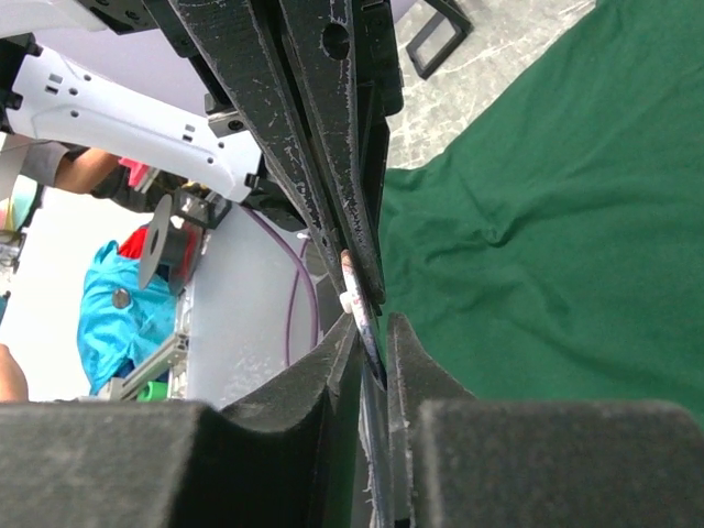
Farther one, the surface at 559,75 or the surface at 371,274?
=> surface at 559,75
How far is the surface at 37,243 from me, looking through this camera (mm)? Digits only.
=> 2369
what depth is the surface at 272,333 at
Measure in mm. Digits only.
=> 660
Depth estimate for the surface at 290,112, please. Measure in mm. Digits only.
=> 141
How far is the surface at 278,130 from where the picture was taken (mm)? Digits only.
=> 142
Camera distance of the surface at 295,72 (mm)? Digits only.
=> 136
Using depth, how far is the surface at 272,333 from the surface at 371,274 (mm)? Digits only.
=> 525
